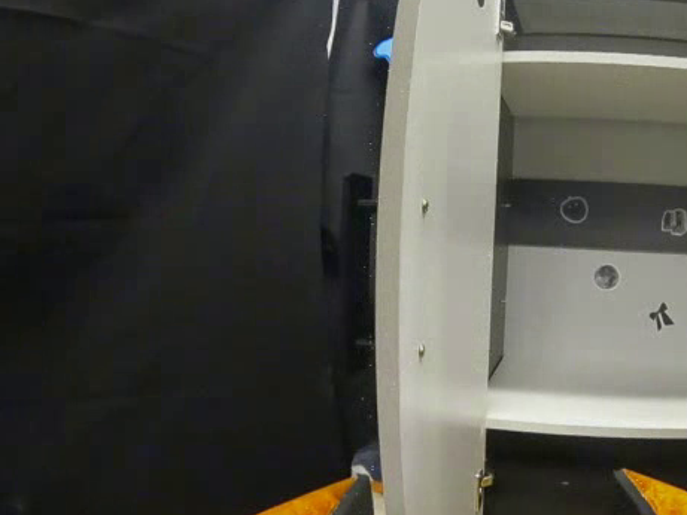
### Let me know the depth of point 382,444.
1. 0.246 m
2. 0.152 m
1

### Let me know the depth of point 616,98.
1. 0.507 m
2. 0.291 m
1

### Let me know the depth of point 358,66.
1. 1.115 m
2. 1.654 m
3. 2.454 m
1

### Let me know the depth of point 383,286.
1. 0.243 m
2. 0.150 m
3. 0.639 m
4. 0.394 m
1

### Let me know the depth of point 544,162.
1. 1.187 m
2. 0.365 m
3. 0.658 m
3

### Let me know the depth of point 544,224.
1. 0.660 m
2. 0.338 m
1

